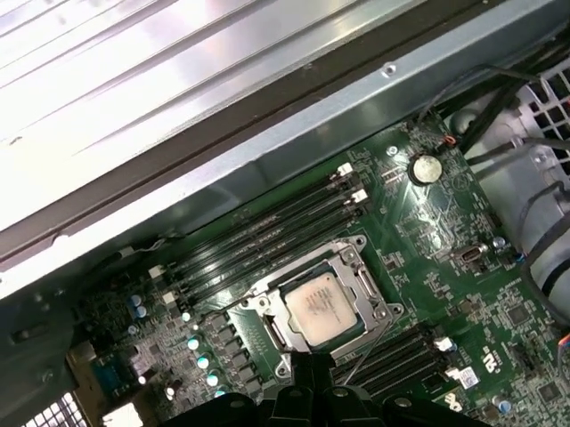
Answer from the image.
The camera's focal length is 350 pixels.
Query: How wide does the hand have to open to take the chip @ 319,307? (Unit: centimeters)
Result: 4.4 cm
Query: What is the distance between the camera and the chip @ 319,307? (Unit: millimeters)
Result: 246 mm
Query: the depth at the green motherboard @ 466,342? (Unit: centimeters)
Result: 25.0 cm
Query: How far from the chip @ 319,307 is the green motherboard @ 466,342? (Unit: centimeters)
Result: 10.9 cm
